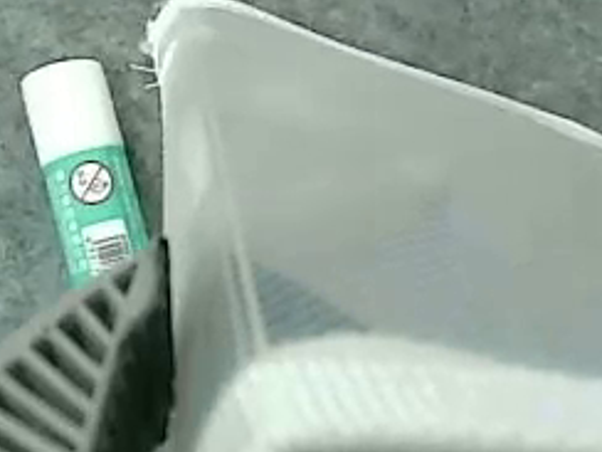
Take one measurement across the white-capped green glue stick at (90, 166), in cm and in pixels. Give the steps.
Physical size: about 2.0 cm
Edge pixels: (45, 179), (124, 158)
Size in the image = sqrt((124 - 45)^2 + (179 - 158)^2) = 82 px
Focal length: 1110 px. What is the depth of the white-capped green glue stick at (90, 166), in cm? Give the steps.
Distance from the camera = focal length * physical size / size in the image = 1110 * 2.0 / 82 = 27.1 cm
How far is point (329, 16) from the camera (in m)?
0.33
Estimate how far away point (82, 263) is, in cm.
27.2
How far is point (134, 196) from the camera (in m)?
0.28
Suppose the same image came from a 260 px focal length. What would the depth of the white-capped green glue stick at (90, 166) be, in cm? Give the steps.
Distance from the camera = focal length * physical size / size in the image = 260 * 2.0 / 82 = 6.3 cm
